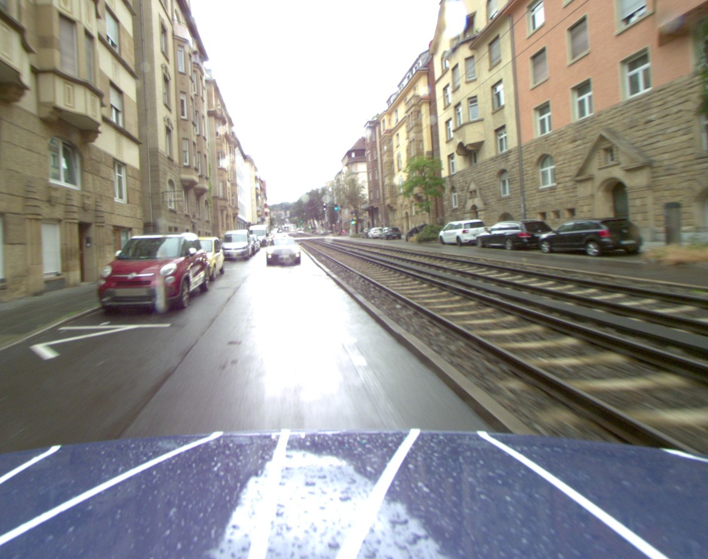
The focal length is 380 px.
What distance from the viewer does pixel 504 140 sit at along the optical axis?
1233 inches

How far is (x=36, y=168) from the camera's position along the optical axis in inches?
353

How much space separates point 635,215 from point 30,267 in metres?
23.8

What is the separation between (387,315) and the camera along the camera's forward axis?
754 centimetres

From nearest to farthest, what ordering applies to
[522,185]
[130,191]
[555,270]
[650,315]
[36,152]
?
[650,315] → [36,152] → [555,270] → [130,191] → [522,185]

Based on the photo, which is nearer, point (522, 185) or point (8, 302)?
point (8, 302)

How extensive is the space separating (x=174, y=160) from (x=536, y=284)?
20666mm

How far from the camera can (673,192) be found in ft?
60.1

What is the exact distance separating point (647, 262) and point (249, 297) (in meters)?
13.1

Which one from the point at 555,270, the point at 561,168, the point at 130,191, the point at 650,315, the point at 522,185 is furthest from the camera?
the point at 522,185

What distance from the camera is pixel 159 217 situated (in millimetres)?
19551

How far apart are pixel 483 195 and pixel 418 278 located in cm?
2282

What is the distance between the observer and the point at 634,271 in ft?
42.9

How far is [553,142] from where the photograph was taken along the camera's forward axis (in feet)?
80.4

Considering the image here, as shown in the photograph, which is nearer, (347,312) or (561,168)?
(347,312)

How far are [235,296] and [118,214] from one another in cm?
826

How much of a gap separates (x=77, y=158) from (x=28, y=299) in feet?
17.8

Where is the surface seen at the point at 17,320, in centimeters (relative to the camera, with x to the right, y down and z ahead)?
(-670, 86, 670)

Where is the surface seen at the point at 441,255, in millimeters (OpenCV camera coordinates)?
(4006, -1267, 19772)

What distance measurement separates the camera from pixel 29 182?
8646 millimetres

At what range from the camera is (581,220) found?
916 inches

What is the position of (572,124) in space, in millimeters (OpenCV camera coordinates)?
(11748, -8710, 22962)

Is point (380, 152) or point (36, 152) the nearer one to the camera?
point (36, 152)
